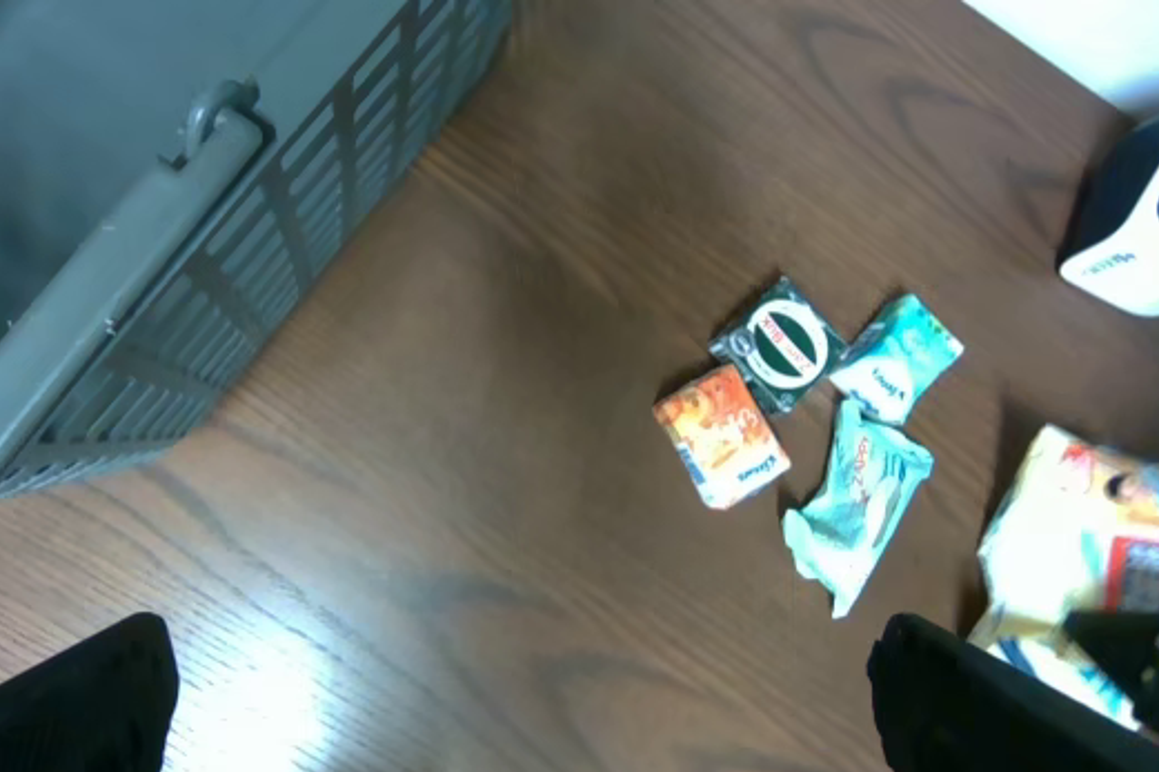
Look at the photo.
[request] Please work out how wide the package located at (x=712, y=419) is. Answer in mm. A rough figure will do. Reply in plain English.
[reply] Measured across, the package located at (x=712, y=419) comes to 54 mm.
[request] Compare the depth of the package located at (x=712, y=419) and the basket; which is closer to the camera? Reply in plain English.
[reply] Of the package located at (x=712, y=419) and the basket, the lower depth value goes to the basket.
